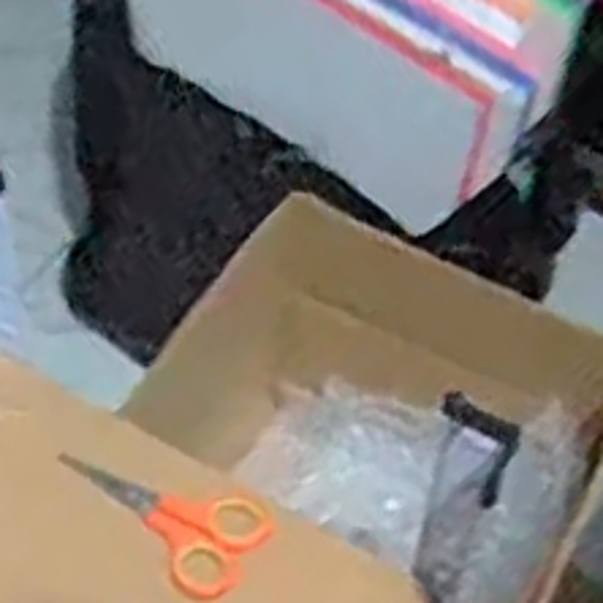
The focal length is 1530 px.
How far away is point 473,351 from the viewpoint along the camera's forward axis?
968 millimetres

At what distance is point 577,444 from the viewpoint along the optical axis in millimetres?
942

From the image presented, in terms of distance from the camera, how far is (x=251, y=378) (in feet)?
3.61

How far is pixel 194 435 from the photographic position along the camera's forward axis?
1.16m

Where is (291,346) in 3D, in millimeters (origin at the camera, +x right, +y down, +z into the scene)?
(-7, 31, 1060)

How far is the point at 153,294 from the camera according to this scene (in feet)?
5.15

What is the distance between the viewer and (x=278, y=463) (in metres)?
1.11

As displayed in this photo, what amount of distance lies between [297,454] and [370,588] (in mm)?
336

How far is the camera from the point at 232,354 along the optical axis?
1092mm

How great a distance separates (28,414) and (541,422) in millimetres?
332

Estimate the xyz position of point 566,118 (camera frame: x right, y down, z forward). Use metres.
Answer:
(0.279, -0.193, 1.641)

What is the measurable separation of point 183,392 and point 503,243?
28.7 centimetres

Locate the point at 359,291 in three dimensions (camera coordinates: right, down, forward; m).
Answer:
(0.037, -0.006, 0.989)

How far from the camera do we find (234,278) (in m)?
1.04

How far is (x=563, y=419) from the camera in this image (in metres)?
0.95

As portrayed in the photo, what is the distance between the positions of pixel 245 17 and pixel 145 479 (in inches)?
22.74
